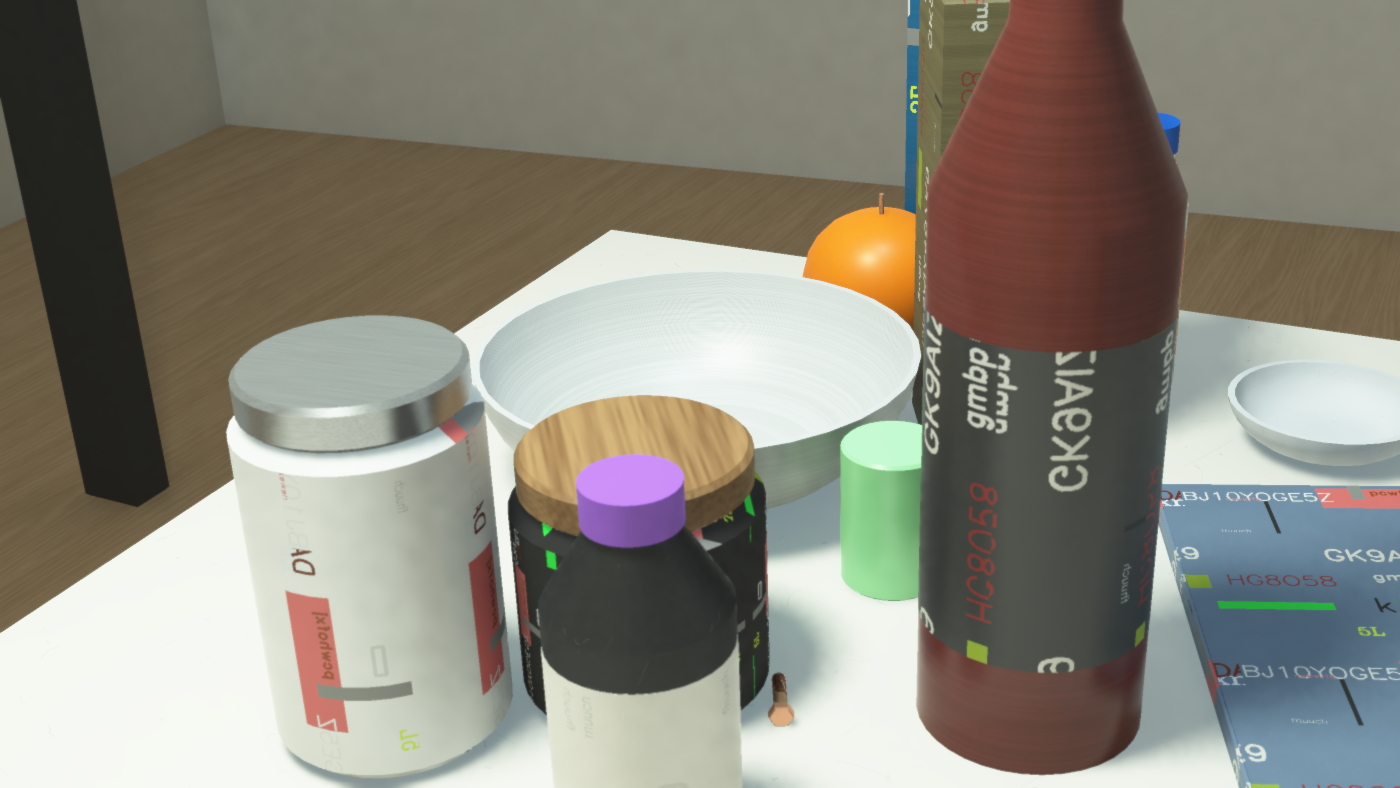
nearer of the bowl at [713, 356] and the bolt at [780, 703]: The bolt.
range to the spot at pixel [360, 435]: 511mm.
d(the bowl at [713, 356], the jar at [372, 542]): 315mm.
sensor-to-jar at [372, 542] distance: 523mm.
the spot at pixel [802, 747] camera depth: 575mm.
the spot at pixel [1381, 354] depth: 839mm.
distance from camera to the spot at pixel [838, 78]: 3691mm.
